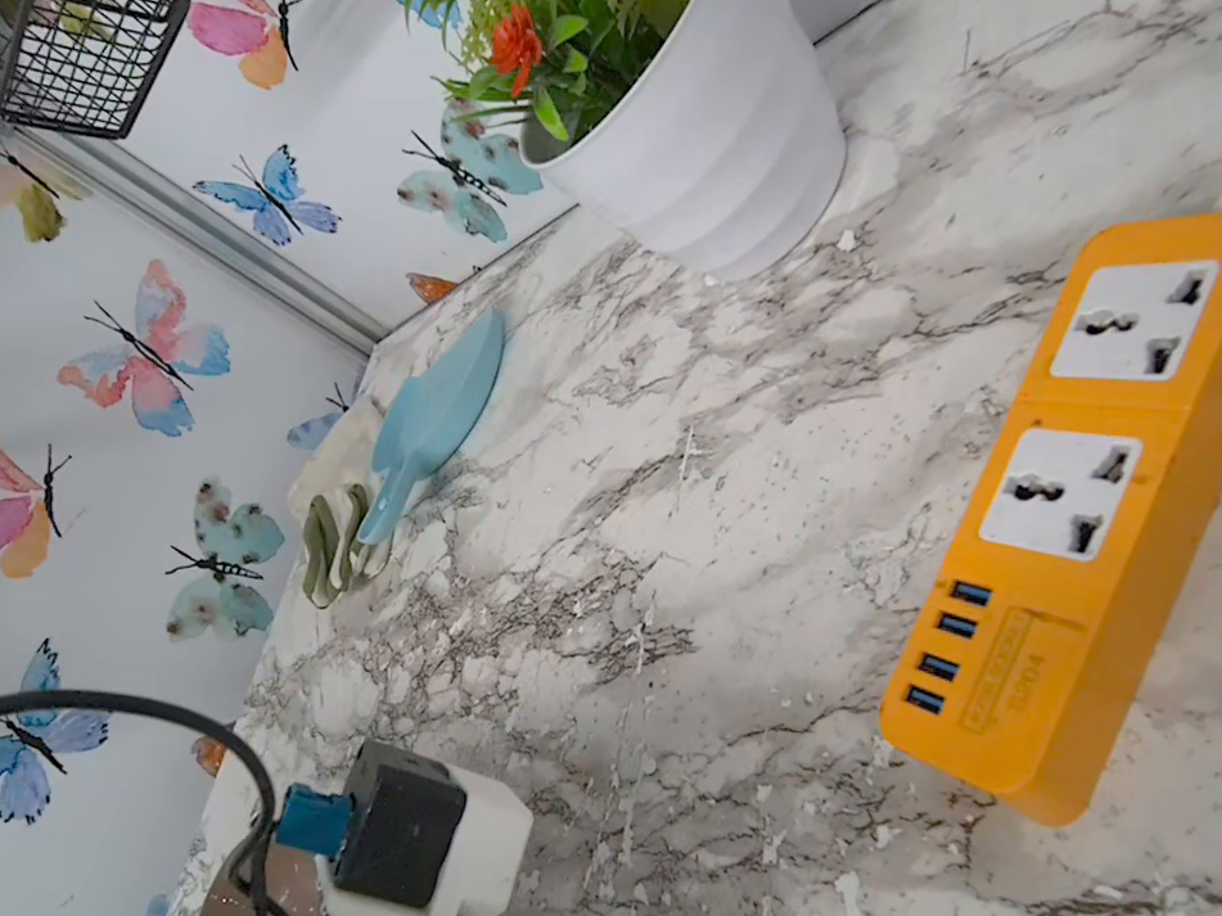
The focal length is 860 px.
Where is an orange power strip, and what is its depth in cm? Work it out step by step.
Pixel: (1014, 686)
Edge pixels: (972, 782), (1221, 215)
Size in pixels = sqrt((1221 - 972)^2 + (782 - 215)^2) = 619 px
Physical size: about 15.5 cm
Distance = focal length * physical size / size in pixels = 860 * 15.5 / 619 = 21.5 cm
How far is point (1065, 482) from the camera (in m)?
0.234
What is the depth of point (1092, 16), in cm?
32.9
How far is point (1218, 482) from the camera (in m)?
0.230
